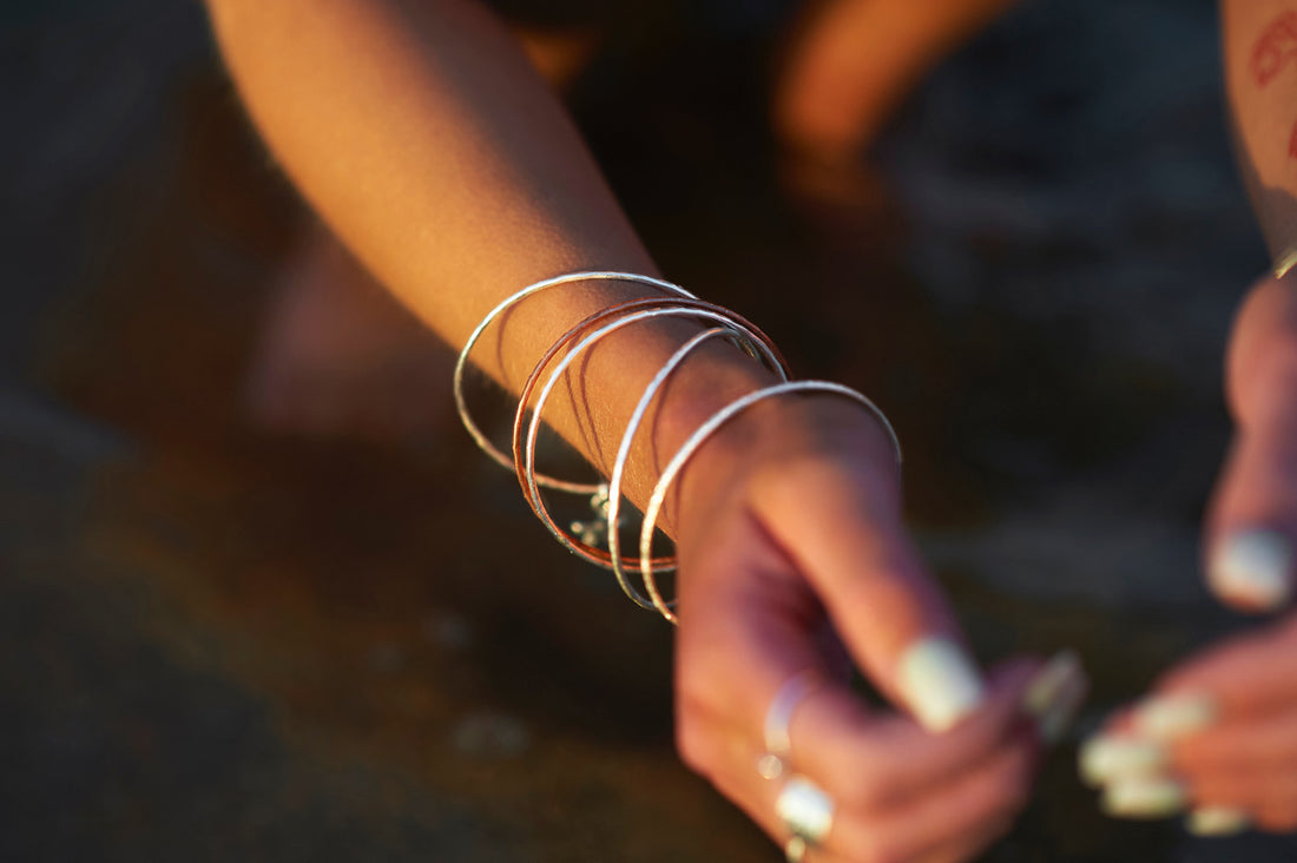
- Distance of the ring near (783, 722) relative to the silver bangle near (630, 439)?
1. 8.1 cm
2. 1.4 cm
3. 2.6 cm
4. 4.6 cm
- 1
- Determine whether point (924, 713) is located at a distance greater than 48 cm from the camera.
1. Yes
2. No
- 2
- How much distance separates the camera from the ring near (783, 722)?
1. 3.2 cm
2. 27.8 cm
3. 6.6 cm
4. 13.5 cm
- 2
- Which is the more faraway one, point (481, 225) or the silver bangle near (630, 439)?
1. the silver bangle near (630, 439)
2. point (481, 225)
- 2
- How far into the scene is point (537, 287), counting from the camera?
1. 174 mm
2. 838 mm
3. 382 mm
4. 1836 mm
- 3
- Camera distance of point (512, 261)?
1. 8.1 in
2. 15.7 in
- 2
